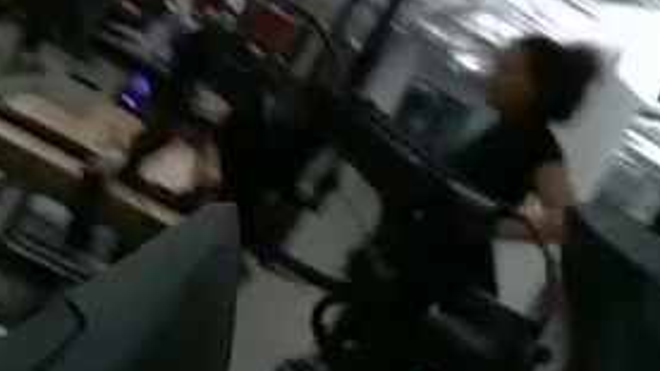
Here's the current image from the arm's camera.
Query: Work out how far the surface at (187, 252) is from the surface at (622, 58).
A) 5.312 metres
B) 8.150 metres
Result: A) 5.312 metres
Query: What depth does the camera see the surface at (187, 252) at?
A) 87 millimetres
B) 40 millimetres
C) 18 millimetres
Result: A) 87 millimetres
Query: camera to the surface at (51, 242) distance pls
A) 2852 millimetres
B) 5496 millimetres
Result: A) 2852 millimetres
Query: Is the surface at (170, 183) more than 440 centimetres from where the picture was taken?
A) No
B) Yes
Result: A) No
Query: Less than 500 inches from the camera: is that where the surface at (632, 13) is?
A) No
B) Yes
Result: B) Yes
